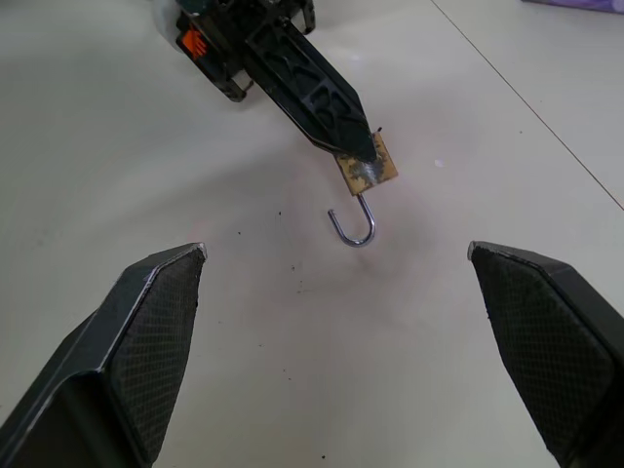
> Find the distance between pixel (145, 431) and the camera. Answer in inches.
2.6 in.
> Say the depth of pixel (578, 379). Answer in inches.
2.5 in.
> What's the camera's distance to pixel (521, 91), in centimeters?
29.4 cm.
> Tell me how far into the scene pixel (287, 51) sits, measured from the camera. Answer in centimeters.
17.1 cm.
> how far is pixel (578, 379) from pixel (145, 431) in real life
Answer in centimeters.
7.4 cm.
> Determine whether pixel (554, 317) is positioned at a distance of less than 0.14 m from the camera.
Yes.
